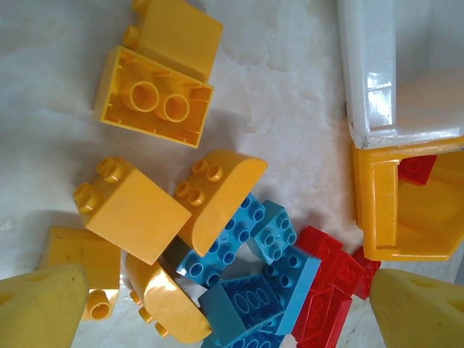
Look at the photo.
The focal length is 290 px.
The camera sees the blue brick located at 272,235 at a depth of 8 in.
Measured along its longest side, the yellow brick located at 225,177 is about 2 in.
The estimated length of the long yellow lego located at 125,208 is 2 in.
